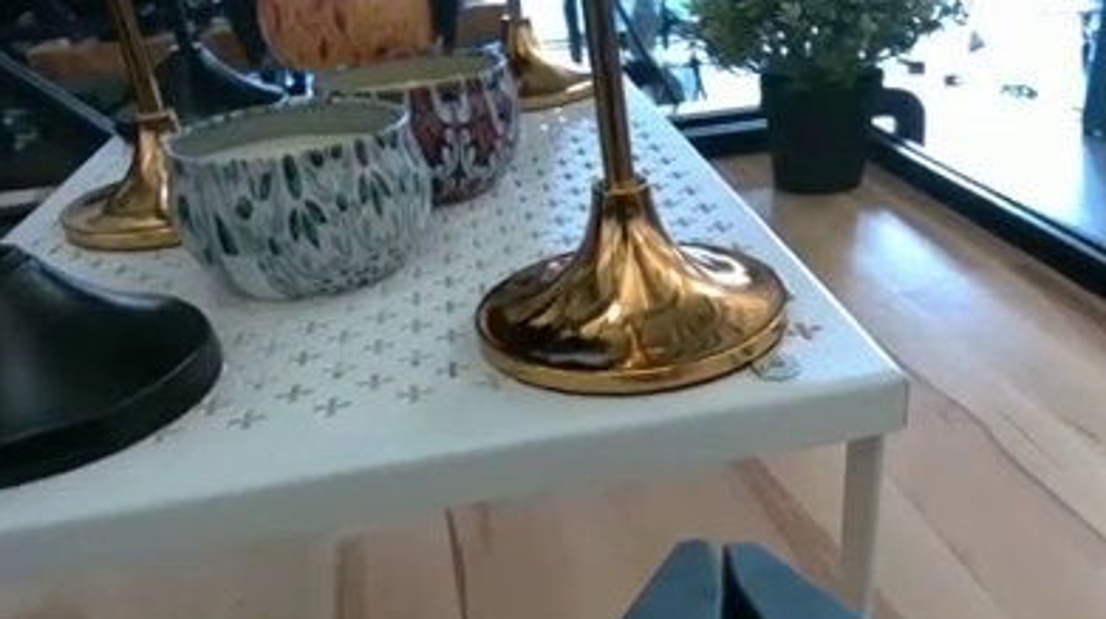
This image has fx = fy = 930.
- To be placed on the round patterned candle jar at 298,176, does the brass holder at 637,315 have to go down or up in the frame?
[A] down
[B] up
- B
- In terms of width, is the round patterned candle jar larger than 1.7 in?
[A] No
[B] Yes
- B
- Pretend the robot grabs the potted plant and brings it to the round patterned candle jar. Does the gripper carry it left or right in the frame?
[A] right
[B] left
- B
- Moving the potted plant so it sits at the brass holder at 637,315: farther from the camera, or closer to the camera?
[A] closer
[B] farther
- A
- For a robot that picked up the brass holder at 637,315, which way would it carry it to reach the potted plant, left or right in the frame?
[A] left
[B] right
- B
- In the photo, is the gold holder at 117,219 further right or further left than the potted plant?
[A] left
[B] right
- A
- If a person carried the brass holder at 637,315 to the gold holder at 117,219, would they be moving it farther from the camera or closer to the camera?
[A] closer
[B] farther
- B
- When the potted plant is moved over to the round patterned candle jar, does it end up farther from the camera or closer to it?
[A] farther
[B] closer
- B
